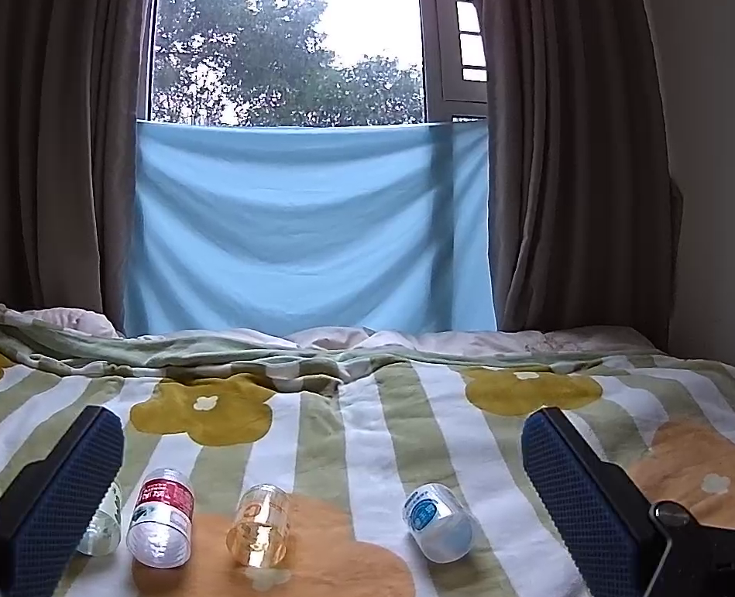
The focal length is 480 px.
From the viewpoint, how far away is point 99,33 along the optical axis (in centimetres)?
99.4

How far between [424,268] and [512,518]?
3.233 feet

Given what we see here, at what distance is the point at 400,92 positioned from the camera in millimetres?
1347

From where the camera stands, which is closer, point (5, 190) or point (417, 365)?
point (417, 365)

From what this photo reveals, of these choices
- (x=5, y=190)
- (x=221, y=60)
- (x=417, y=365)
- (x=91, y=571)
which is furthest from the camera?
(x=221, y=60)

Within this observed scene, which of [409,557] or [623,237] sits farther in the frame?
[623,237]

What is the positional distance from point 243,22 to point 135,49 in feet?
1.142

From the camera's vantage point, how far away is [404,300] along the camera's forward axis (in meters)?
1.416

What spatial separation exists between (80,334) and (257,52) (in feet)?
3.102

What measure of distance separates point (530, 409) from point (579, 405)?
0.273 ft

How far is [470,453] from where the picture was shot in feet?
2.055

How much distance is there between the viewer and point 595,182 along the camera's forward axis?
124.0cm

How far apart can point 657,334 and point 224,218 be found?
1.369 metres

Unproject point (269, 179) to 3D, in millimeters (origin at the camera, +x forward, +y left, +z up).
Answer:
(1288, 271, 334)

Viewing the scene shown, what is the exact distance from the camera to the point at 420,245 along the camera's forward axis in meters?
1.402

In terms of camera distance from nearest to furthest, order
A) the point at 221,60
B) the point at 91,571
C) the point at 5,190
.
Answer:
the point at 91,571, the point at 5,190, the point at 221,60

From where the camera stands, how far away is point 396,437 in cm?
67.6

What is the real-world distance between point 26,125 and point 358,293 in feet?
3.537

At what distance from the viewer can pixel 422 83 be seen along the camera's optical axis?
1.348 metres

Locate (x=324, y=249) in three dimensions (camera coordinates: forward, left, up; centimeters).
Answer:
(134.9, 12.3, 13.9)

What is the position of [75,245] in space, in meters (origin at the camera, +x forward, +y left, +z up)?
(1.075, 0.762, 0.133)

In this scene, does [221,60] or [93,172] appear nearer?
[93,172]

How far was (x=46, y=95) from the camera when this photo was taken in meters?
0.968
